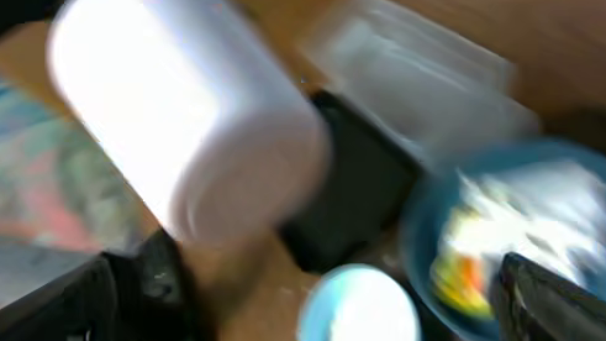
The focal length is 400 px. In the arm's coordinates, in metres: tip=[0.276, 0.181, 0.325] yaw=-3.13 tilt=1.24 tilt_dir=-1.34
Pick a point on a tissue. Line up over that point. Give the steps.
Tissue: at (536, 203)
Going straight down, the gripper lands: below the picture
Gap right in the picture ~ 0.072 m
Gap up in the picture ~ 0.181 m
Picture right, in the arm's axes = (cos(yaw), sin(yaw)) = (cos(-3.13), sin(-3.13)) = (-1.000, -0.012)
Picture up, in the arm's axes = (-sin(yaw), cos(yaw)) = (0.012, -1.000)
Move = gap right * picture right + gap up * picture up = 0.072 * (-1.000, -0.012) + 0.181 * (0.012, -1.000) = (-0.070, -0.182) m
Target = tip + move = (0.276, 0.181) + (-0.070, -0.182) = (0.206, -0.001) m
Distance to move = sqrt((-0.070)**2 + (-0.182)**2) = 0.195 m
Lined up already (within 0.02 m)? 0.195 >= 0.02, so no
